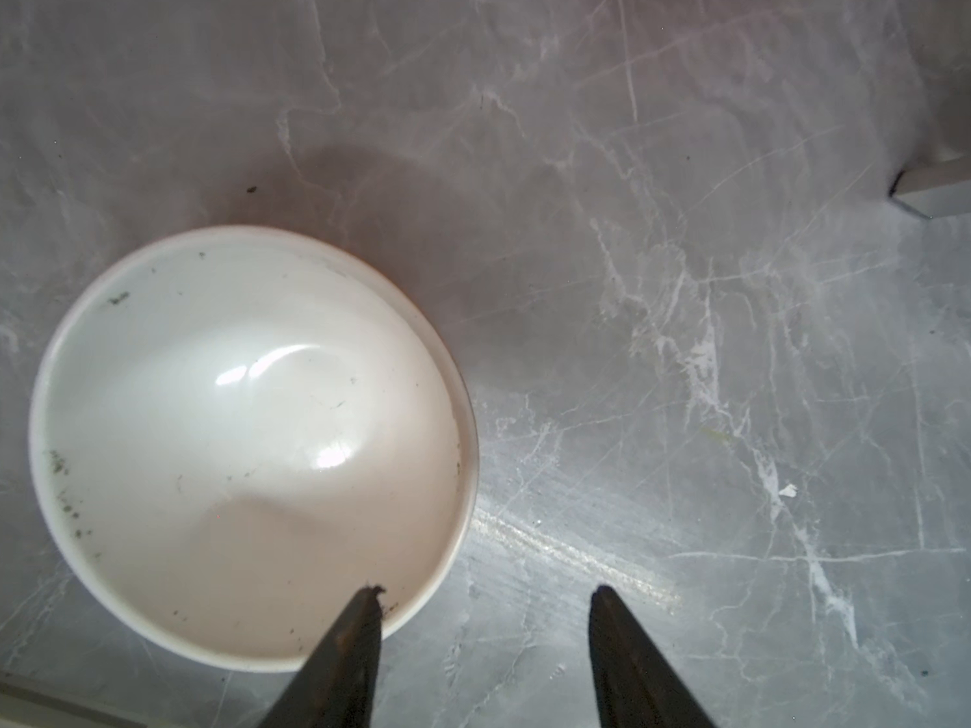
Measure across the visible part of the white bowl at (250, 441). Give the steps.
Real size ≈ 11.8 cm
Edge pixels: (45, 520), (458, 373)
Size in the image = √((458 − 45)² + (520 − 373)²) = 438 px
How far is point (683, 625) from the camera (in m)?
0.20
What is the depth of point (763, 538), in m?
0.19
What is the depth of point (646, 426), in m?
0.18
